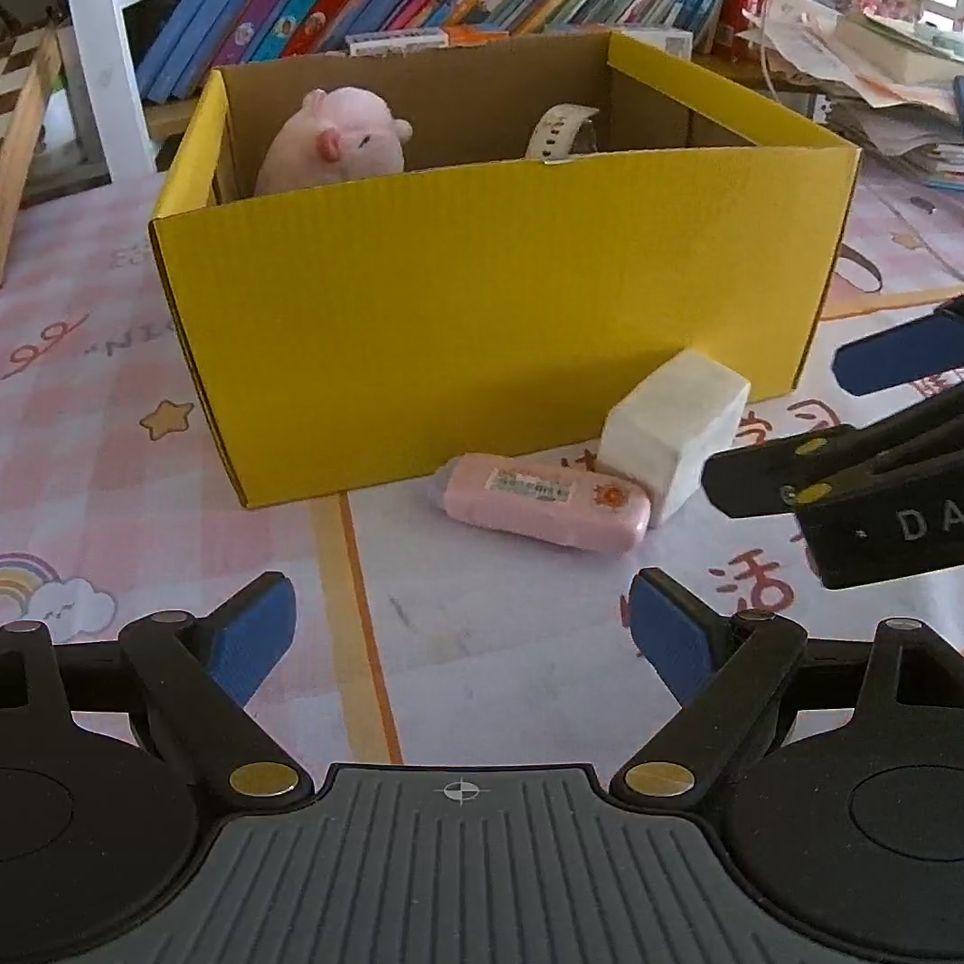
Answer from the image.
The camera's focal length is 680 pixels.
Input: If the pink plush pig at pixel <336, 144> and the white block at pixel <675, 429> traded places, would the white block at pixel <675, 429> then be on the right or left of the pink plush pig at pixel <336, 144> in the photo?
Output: Left.
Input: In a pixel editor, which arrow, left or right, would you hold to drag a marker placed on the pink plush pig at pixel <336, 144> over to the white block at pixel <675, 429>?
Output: Right.
